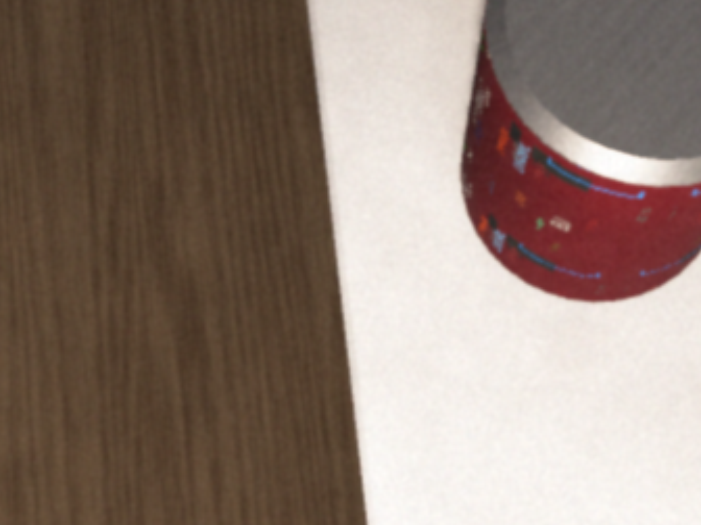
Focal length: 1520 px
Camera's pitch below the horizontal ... 74 degrees
